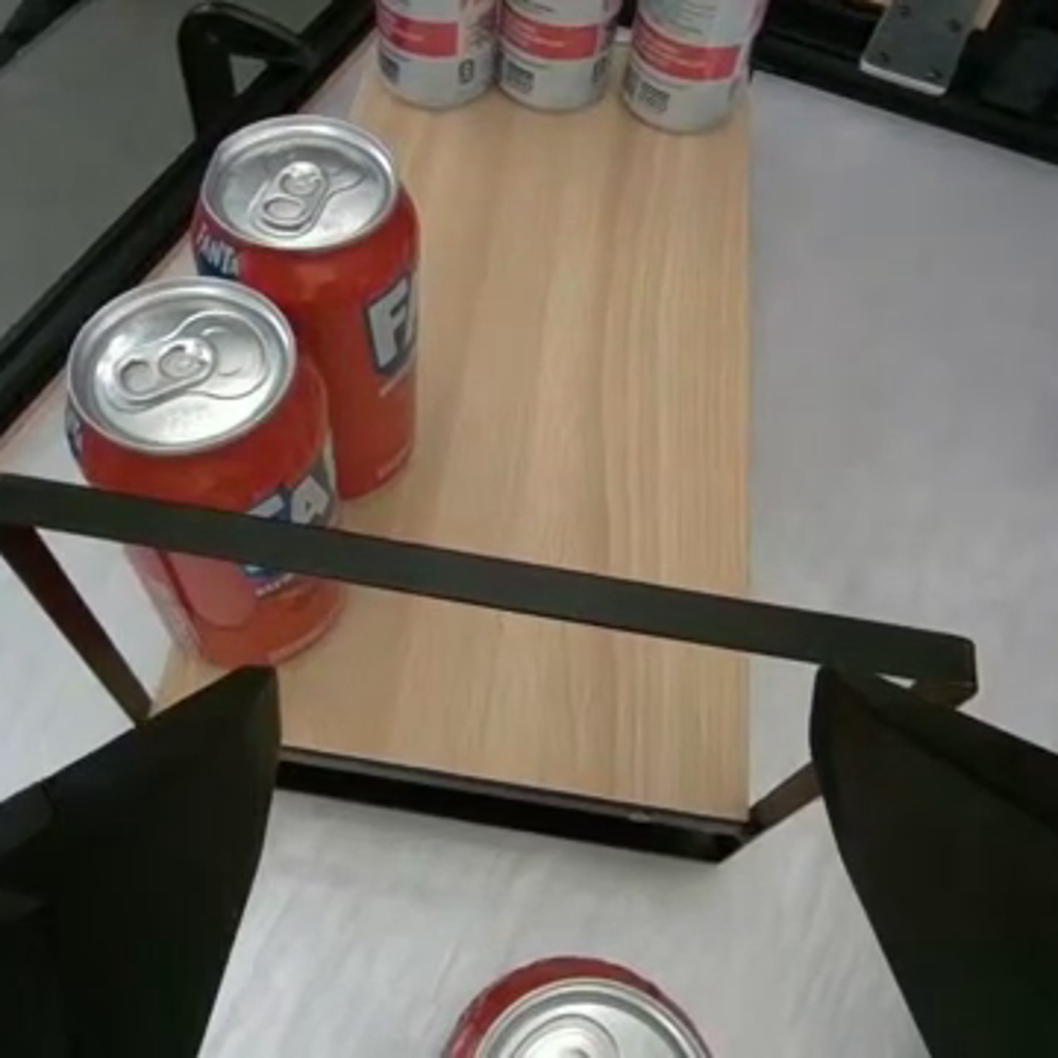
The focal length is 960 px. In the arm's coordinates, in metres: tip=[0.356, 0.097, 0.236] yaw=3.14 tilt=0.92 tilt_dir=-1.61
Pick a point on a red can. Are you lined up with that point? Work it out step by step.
Red can: pixel (307, 233)
Where the gripper would land if it went straight down: (448, 992)
Gap right in the image ≈ -0.044 m
Gap up in the image ≈ 0.159 m
Image right, in the arm's axes = (cos(yaw), sin(yaw)) = (cos(3.14), sin(3.14)) = (-1.000, 0.002)
Image up, in the arm's axes = (-sin(yaw), cos(yaw)) = (-0.002, -1.000)
Move = gap right × image right + gap up × image up = -0.044 × (-1.000, 0.002) + 0.159 × (-0.002, -1.000) = (0.044, -0.159) m
Target = tip + move = (0.356, 0.097) + (0.044, -0.159) = (0.400, -0.062) m
Length of the move = √(0.044² + (-0.159)²) = 0.165 m
Lined up (within 0.02 m)? 0.165 ≥ 0.02, so no
